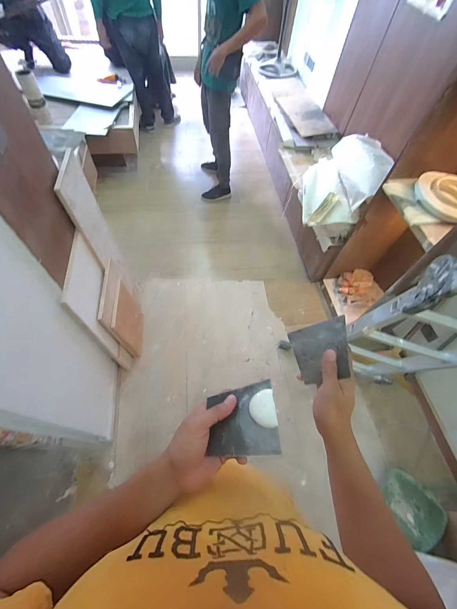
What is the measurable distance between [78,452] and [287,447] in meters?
1.051

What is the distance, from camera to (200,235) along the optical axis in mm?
2352

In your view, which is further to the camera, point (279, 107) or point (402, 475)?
point (279, 107)

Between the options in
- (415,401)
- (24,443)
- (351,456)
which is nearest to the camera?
(351,456)

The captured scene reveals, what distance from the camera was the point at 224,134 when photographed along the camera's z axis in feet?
6.543

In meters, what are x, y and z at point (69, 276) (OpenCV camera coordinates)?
(-0.592, -0.103, 0.992)

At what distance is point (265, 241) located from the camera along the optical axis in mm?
2086

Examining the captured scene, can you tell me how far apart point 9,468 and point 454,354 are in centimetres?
202.6

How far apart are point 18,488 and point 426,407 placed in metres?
2.133

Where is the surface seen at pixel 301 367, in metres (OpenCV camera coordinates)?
(0.127, 0.110, 0.474)

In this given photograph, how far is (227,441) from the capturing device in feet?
1.155

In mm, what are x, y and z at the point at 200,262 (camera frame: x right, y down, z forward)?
(-208, -305, 1961)

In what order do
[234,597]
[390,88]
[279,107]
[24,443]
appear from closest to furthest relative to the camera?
[234,597], [24,443], [390,88], [279,107]

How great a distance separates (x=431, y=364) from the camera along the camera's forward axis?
1.035 meters

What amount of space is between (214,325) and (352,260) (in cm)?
99.6

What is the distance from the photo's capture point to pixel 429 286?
61.4 centimetres

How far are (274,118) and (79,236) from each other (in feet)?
6.878

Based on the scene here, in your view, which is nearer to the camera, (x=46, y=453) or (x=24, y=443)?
(x=24, y=443)

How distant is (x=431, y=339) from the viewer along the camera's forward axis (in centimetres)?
143.3

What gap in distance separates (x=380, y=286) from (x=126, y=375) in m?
1.684

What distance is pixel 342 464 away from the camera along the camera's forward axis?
0.393 m

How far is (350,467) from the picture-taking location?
0.386 meters

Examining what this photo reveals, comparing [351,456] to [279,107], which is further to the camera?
[279,107]
